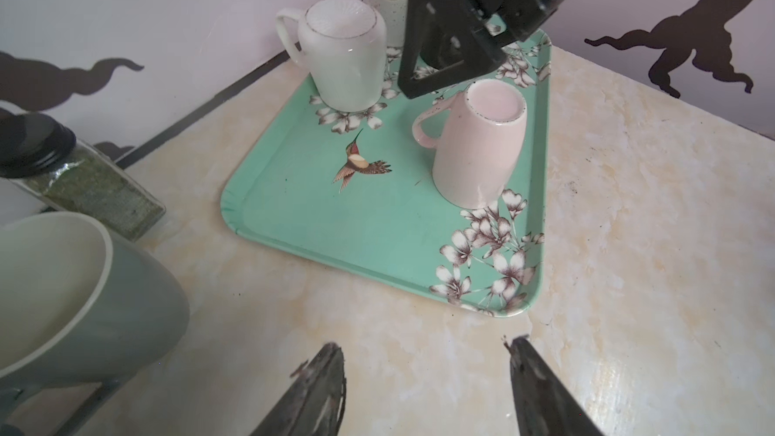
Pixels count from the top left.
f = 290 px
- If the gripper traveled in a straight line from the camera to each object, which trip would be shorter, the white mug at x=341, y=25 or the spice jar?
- The spice jar
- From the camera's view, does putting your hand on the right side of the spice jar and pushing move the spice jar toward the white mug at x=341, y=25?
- No
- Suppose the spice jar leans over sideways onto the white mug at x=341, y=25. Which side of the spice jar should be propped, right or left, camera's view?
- Right
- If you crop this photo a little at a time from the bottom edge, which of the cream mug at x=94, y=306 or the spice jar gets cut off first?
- The cream mug
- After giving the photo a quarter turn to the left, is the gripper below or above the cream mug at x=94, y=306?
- Above
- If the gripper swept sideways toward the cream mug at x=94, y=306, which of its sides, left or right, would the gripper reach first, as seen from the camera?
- Right
